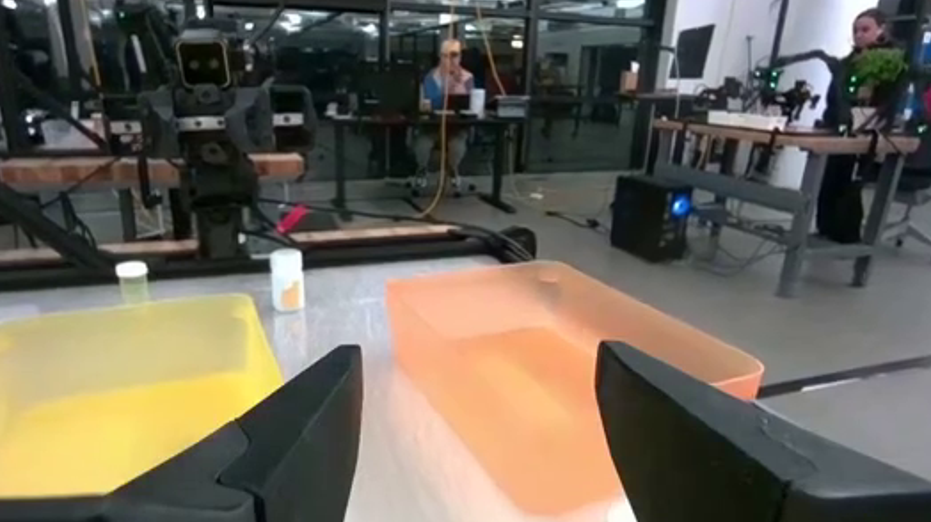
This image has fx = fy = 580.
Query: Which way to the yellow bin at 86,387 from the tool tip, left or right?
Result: For alignment with the yellow bin at 86,387, the direction of travel is left.
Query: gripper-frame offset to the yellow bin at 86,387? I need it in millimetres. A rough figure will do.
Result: Measured from the fingertips in the gripper frame, the yellow bin at 86,387 lies 285 millimeters left, 182 millimeters down and 288 millimeters forward.
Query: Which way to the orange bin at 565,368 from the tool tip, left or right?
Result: For alignment with the orange bin at 565,368, the direction of travel is right.
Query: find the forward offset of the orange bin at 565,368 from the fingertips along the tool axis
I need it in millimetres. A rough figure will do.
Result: Looking down the gripper's axis, the fingertips are behind the orange bin at 565,368 by 349 millimeters.
